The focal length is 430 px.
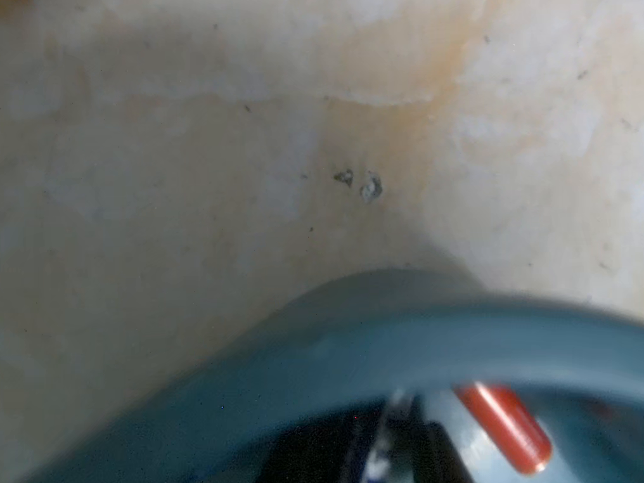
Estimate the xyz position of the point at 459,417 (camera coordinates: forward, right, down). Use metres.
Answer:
(0.097, 0.032, 0.037)

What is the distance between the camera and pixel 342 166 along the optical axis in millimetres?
94

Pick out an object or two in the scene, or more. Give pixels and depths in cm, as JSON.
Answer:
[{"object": "red battery", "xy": [502, 426], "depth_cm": 8.9}]

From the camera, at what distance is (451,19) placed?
8.7 cm

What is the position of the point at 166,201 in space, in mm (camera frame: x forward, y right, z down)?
(98, -33, -9)

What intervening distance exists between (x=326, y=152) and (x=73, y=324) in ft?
0.22

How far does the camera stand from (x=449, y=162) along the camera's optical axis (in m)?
0.09

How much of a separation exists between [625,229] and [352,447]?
7.6cm

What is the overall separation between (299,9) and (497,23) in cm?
4.3

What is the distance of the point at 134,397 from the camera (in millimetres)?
105

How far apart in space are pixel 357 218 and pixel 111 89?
0.06m

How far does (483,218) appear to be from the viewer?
93 mm

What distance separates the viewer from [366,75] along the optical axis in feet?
0.30

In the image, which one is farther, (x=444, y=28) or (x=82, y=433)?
(x=82, y=433)

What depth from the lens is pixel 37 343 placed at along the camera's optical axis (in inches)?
4.14

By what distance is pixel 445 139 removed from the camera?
9.1 centimetres
